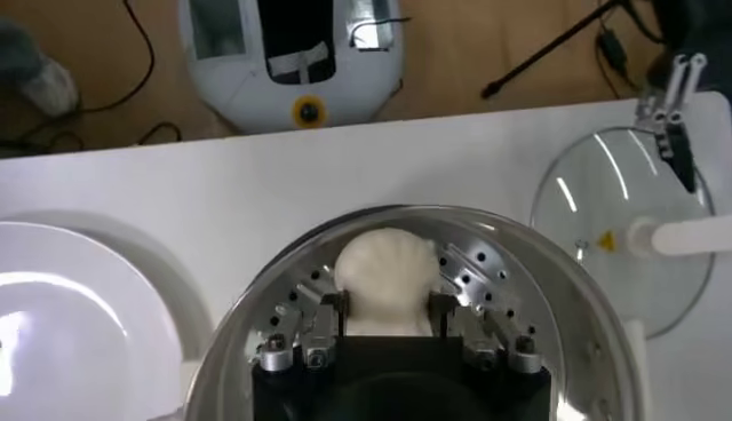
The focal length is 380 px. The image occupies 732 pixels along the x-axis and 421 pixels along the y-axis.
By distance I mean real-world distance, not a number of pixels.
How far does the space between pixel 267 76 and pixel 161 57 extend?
1.475 ft

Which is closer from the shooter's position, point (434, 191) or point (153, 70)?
point (434, 191)

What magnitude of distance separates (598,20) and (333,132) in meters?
1.382

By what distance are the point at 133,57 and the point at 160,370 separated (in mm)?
1079

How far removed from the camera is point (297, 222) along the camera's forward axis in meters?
0.436

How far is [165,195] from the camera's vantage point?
0.411m

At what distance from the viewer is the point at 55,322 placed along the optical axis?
15.17 inches

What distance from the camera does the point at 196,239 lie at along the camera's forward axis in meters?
0.416

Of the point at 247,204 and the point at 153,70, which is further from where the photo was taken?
the point at 153,70

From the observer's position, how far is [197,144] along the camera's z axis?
0.418m

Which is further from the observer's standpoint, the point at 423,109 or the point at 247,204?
the point at 423,109

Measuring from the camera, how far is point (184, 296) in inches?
16.29

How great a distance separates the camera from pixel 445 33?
1.266m

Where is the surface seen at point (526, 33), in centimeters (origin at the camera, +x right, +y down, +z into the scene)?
(55.5, -63.2, 132.0)

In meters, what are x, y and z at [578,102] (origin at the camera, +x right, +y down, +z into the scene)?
(0.743, -0.392, 1.331)

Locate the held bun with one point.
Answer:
(387, 277)

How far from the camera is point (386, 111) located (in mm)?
1225

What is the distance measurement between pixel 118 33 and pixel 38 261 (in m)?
1.027
